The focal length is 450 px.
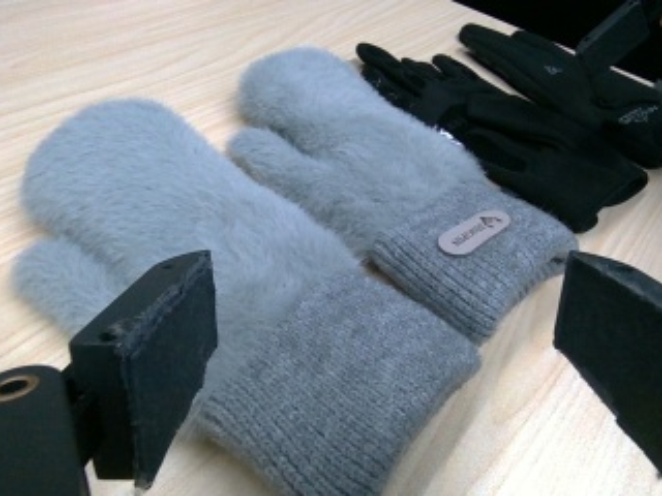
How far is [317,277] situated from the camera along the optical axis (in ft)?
0.576

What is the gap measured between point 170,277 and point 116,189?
0.419 ft

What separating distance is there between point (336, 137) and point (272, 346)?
0.127m

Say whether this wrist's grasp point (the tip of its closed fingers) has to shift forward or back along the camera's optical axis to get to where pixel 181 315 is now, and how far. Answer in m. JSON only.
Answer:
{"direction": "back", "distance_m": 0.031}

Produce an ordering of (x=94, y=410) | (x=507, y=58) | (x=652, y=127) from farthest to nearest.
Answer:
(x=507, y=58) → (x=652, y=127) → (x=94, y=410)

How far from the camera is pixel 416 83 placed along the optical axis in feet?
1.046

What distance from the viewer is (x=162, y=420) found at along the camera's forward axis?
7.6 centimetres

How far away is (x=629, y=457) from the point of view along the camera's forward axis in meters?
0.166

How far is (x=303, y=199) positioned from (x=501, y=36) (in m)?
0.297

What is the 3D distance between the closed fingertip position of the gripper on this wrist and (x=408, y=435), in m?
0.054

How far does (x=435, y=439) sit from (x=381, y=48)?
29.1 centimetres

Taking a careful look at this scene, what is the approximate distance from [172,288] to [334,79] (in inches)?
8.82

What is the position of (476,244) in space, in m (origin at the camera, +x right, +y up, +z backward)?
(0.060, 0.001, -0.184)

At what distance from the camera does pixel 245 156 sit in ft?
0.789

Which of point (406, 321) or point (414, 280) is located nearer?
point (406, 321)

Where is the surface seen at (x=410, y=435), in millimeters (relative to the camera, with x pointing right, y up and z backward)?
(24, -57, -134)

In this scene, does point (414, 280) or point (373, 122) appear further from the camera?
point (373, 122)

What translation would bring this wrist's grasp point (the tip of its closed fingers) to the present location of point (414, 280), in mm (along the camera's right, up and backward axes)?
(21, -6, -74)

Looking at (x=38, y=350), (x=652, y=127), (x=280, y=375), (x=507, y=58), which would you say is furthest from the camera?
(x=507, y=58)

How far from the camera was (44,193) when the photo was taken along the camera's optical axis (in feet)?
0.643

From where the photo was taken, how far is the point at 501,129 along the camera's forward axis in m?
0.296

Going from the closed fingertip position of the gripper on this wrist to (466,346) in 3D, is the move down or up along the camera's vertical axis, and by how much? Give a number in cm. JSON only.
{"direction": "down", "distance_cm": 2.8}

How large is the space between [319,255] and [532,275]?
0.295 ft

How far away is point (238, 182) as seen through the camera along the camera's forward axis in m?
0.210

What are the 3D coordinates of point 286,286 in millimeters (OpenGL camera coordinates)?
(-17, -14, -171)

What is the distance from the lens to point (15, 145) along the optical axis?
0.247 metres

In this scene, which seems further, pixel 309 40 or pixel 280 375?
pixel 309 40
